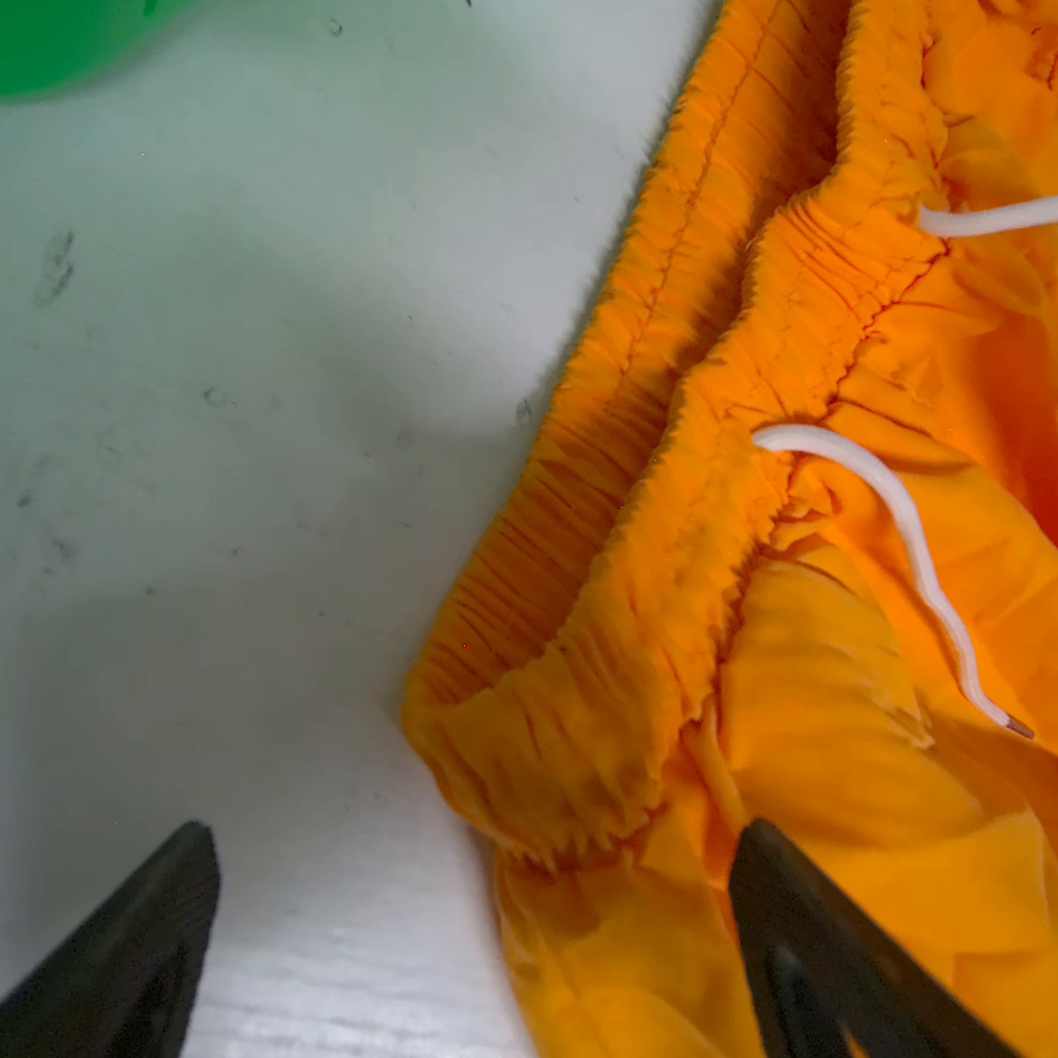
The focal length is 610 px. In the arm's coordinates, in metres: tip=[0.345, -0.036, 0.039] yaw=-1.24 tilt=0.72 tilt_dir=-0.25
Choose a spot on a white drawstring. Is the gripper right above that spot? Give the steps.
White drawstring: at (785, 438)
Spot straight below the gripper: (402, 797)
Offset right in the picture ≈ 0.080 m
Offset up in the picture ≈ 0.069 m
Picture right, in the arm's axes = (cos(yaw), sin(yaw)) = (cos(-1.24), sin(-1.24)) = (0.325, -0.946)
Picture up, in the arm's axes = (-sin(yaw), cos(yaw)) = (0.946, 0.325)
Move = offset right * picture right + offset up * picture up = 0.080 * (0.325, -0.946) + 0.069 * (0.946, 0.325) = (0.091, -0.053) m
New position = tip + move = (0.345, -0.036) + (0.091, -0.053) = (0.436, -0.089) m
Distance to move = sqrt(0.091^2 + (-0.053)^2) = 0.105 m
Lined up (within 0.02 m)? 0.105 >= 0.02, so no
